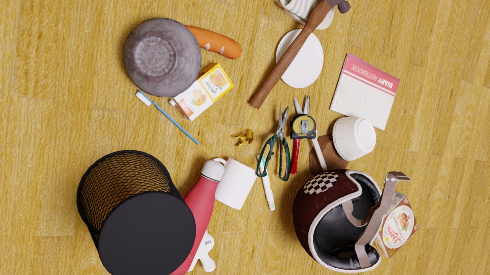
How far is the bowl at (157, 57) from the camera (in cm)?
62.4
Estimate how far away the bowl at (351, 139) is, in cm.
88.8
